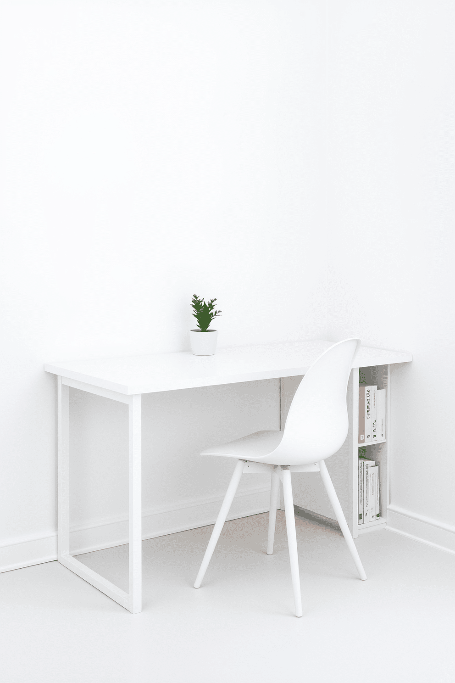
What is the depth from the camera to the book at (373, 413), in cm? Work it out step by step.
Edges: (373, 385), (373, 441)
True span across the line of sight ≈ 21.9 cm
Apparent span = 441 - 385 = 56 px
Focal length ≈ 690 px
Distance = focal length · true span / apparent span = 690 · 21.9 / 56 = 269.8 cm
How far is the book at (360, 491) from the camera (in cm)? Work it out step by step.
Edges: (361, 458), (360, 524)
True span across the line of sight ≈ 25.7 cm
Apparent span = √((361 - 360)² + (524 - 458)²) = 66 px
Distance = focal length · true span / apparent span = 690 · 25.7 / 66 = 268.7 cm
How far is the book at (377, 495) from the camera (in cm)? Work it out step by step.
Edges: (376, 466), (377, 518)
True span across the line of sight ≈ 20.7 cm
Apparent span = √((377 - 376)² + (518 - 466)²) = 52 px
Distance = focal length · true span / apparent span = 690 · 20.7 / 52 = 274.7 cm
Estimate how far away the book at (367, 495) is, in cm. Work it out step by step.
Edges: (368, 460), (369, 521)
True span across the line of sight ≈ 24.3 cm
Apparent span = √((369 - 368)² + (521 - 460)²) = 61 px
Distance = focal length · true span / apparent span = 690 · 24.3 / 61 = 274.9 cm
